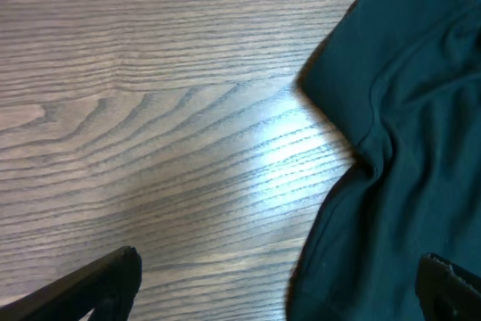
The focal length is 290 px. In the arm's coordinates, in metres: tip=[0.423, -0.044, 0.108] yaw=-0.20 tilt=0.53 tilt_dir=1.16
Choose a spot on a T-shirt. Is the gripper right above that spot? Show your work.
T-shirt: at (435, 77)
Going straight down, the gripper lands at: (258, 217)
Offset right in the picture: about 0.140 m
Offset up in the picture: about 0.111 m
Picture right, in the arm's axes = (cos(yaw), sin(yaw)) = (cos(-0.20), sin(-0.20)) = (0.980, -0.199)
Picture up, in the arm's axes = (-sin(yaw), cos(yaw)) = (0.199, 0.980)
Move = offset right * picture right + offset up * picture up = 0.140 * (0.980, -0.199) + 0.111 * (0.199, 0.980) = (0.159, 0.081) m
Target = tip + move = (0.423, -0.044) + (0.159, 0.081) = (0.582, 0.037) m
Distance to move = sqrt(0.159^2 + 0.081^2) = 0.178 m
Lined up (within 0.02 m)? 0.178 >= 0.02, so no
